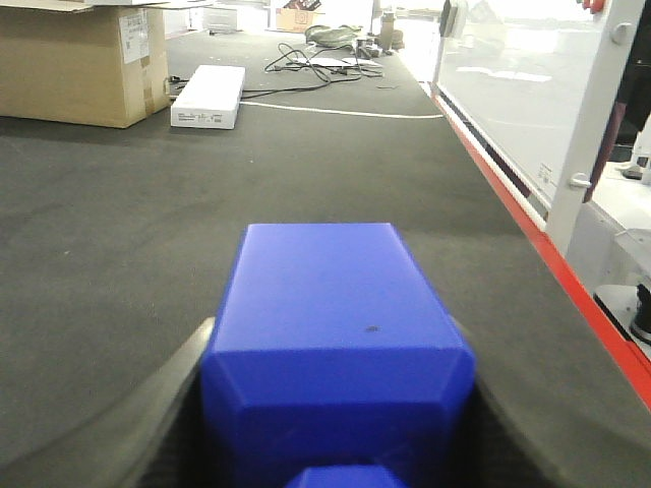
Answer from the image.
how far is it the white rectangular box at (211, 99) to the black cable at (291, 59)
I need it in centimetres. The direct distance between the white rectangular box at (211, 99) and the black cable at (291, 59) works out to 111.3 cm.
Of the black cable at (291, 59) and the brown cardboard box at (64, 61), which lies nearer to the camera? Between the brown cardboard box at (64, 61) and the black cable at (291, 59), the nearer to the camera turns out to be the brown cardboard box.
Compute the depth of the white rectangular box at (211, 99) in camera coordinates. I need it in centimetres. The camera is separated from the white rectangular box at (211, 99) by 120.5 cm.
